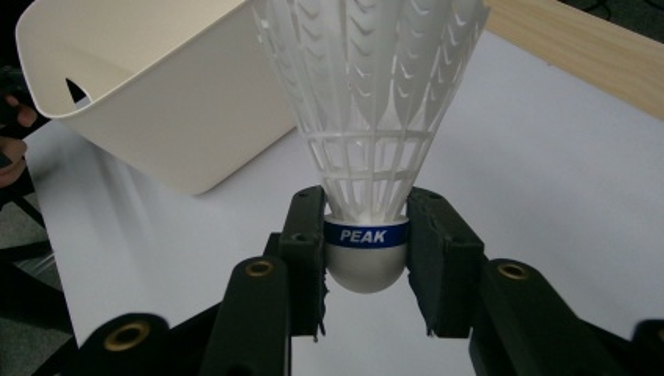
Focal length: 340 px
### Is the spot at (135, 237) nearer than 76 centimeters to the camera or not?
Yes

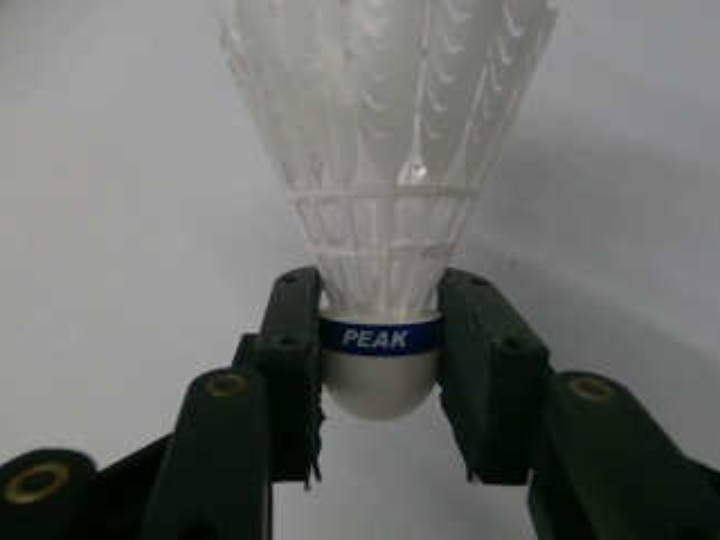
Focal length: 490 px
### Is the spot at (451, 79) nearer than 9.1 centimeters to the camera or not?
Yes

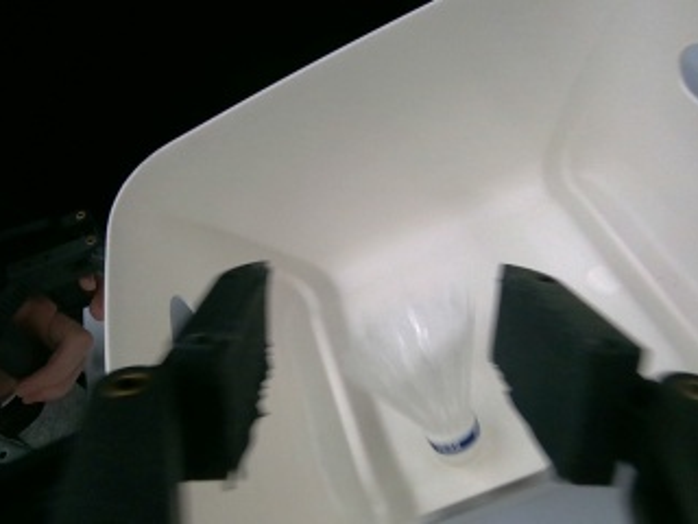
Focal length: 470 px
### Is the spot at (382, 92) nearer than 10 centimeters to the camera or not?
No

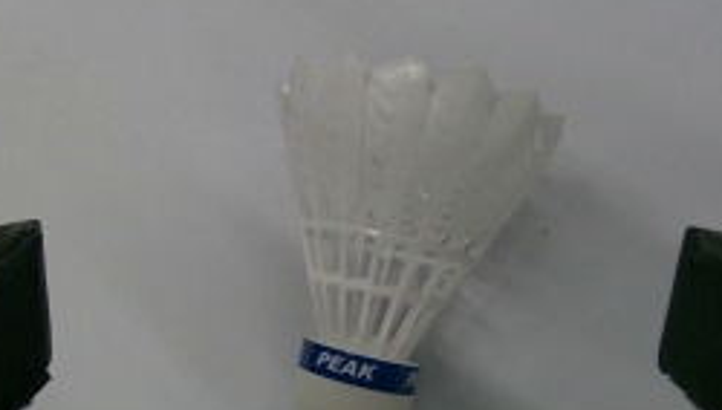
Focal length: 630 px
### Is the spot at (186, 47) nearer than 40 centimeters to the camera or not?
Yes

